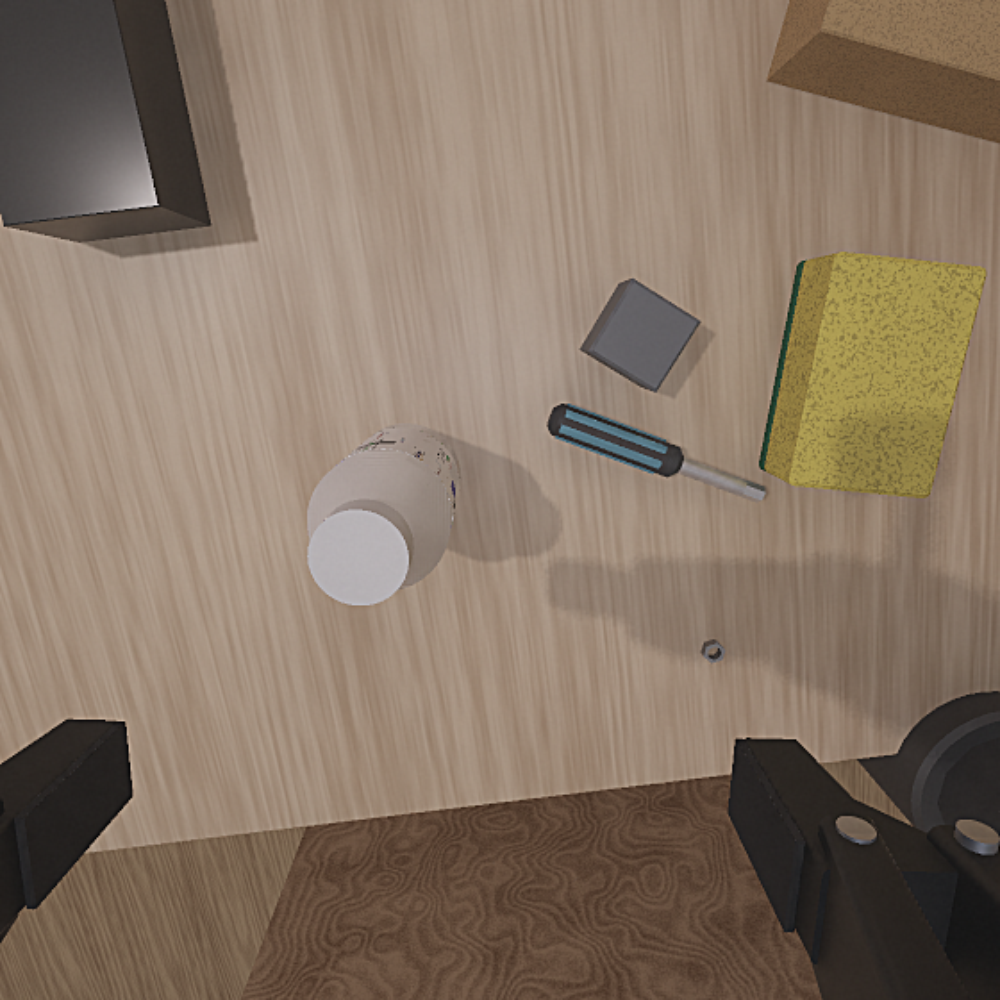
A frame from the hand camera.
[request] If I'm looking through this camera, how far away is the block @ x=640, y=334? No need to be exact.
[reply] 270 mm
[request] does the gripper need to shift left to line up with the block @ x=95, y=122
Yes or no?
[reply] yes
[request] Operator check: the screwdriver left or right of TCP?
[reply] right
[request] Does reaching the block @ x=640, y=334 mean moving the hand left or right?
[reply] right
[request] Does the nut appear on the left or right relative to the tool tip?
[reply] right
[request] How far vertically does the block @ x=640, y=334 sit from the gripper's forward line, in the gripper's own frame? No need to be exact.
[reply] 75 mm up
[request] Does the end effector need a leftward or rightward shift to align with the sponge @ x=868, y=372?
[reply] right
